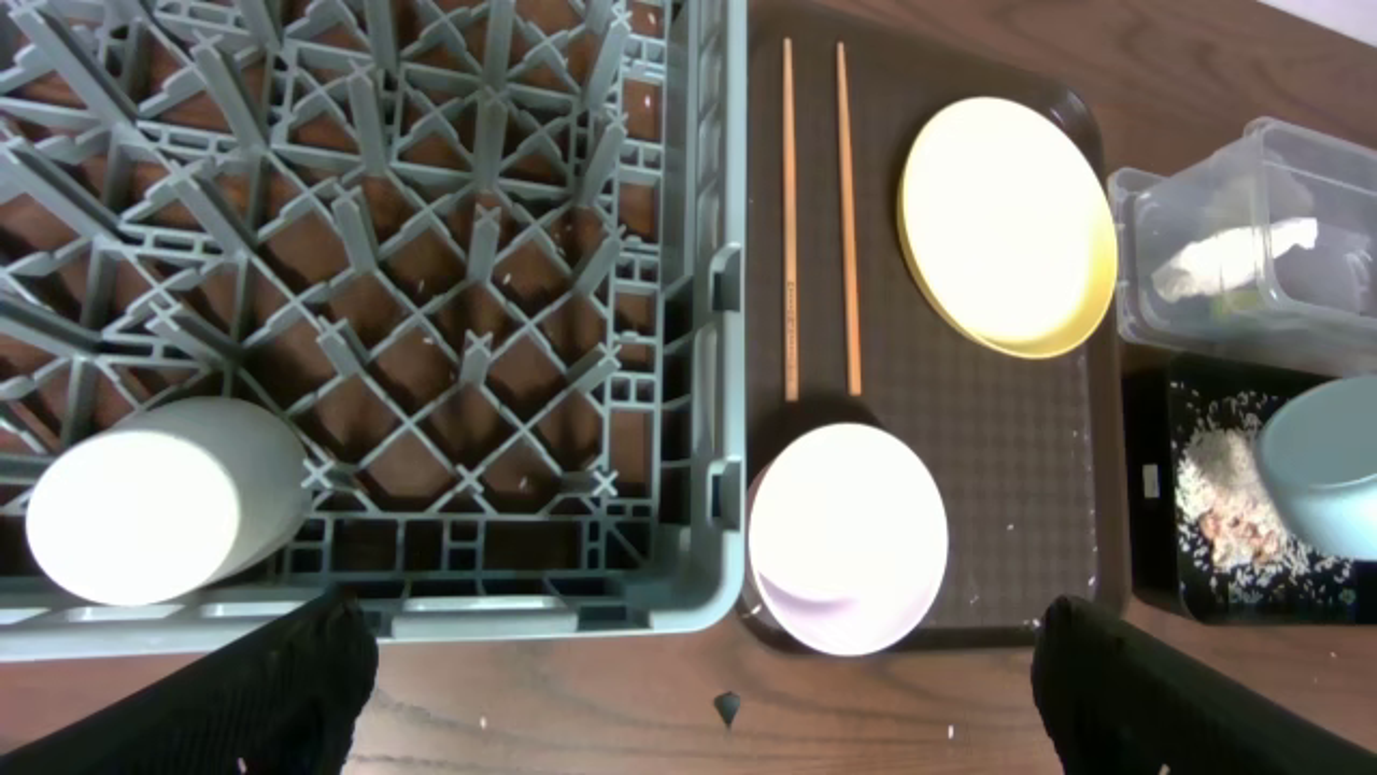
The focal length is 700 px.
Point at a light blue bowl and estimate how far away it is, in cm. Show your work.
Pixel: (1317, 442)
Opposite edges: (1316, 388), (1316, 547)
Size in the image = 547 − 388 = 159 px
Physical size ≈ 9.9 cm
Depth = focal length × physical size ÷ size in the image = 700 × 9.9 ÷ 159 = 43.6 cm
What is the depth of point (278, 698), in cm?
7.7
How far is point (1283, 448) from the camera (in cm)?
43.1
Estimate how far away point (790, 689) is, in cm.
39.6
